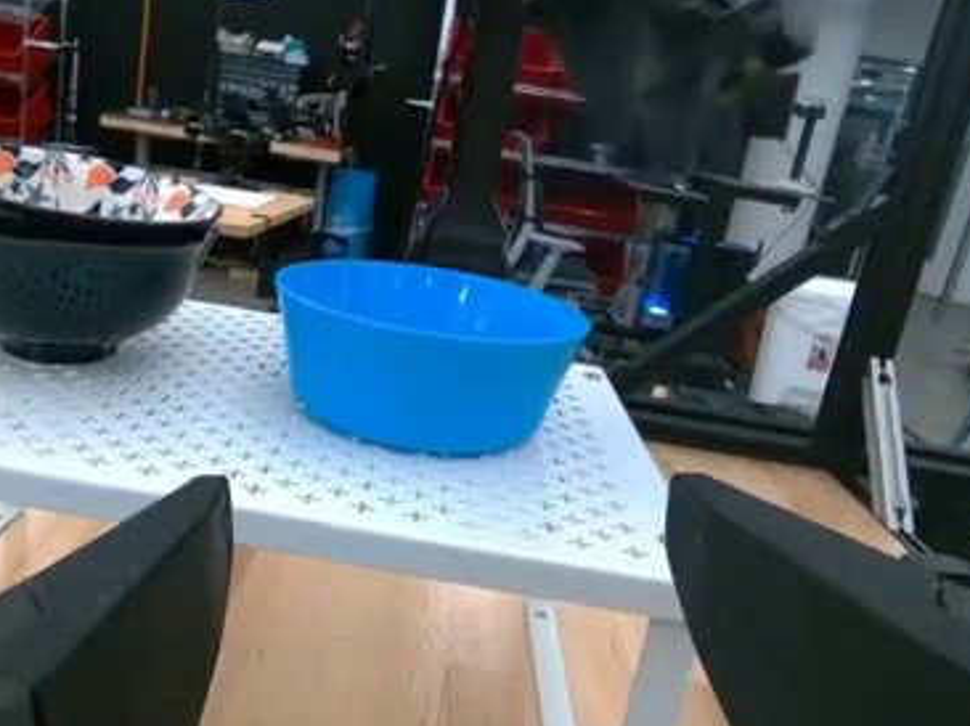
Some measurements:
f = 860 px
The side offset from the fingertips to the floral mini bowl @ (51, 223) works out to 11.8cm to the left.
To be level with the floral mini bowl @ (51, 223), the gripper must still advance 18.3cm.
